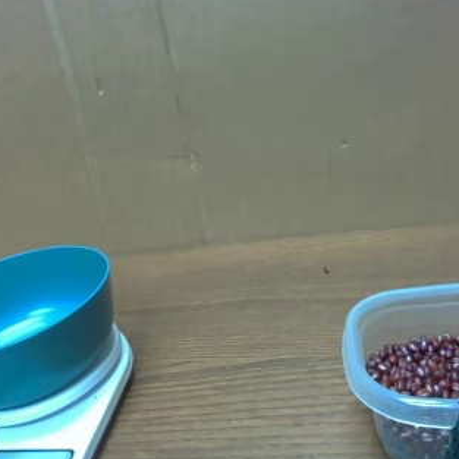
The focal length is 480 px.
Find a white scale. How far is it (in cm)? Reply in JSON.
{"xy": [47, 434], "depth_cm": 34.0}
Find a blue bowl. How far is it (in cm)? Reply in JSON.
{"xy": [47, 288], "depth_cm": 45.1}
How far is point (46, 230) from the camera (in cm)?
68.9
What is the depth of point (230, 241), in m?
0.646
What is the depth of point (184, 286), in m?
0.554
